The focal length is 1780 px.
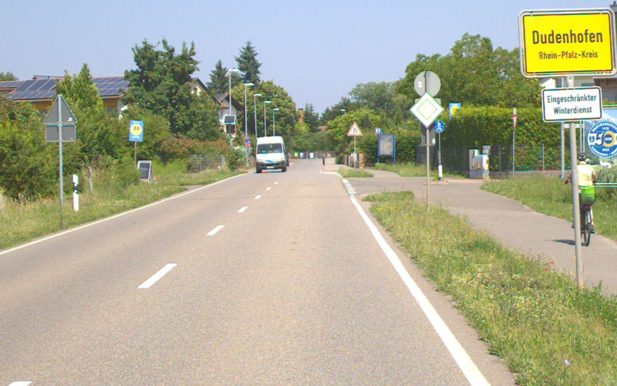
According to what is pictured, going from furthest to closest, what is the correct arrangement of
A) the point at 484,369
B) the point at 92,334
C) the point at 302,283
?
the point at 302,283
the point at 92,334
the point at 484,369

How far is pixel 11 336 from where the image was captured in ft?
49.5

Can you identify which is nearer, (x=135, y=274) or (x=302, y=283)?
(x=302, y=283)

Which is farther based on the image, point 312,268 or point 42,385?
point 312,268

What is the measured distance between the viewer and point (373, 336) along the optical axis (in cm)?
1490

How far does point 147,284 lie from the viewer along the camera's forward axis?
66.6 feet

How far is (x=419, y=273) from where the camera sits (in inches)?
870

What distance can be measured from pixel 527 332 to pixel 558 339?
382mm

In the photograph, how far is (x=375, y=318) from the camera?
53.3 ft

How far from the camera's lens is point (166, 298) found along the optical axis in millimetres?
18444

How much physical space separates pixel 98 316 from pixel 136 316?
0.38 metres

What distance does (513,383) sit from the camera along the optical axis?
1184 cm

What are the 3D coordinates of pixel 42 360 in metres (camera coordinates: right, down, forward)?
(-1.96, 1.22, 13.17)

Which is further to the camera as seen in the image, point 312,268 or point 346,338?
point 312,268

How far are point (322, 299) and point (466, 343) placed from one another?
168 inches

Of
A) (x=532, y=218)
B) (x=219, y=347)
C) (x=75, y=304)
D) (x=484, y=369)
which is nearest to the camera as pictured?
(x=484, y=369)

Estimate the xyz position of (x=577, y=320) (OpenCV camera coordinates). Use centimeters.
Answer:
(210, 99, 1387)

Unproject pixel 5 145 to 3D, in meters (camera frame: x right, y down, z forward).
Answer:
(-9.48, -1.48, 56.05)

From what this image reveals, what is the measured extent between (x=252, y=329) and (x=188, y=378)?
3292 mm

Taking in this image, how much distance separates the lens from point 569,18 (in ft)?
57.2

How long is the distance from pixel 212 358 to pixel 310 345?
45.7 inches

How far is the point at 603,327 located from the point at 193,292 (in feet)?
20.4

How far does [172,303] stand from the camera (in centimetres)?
1785
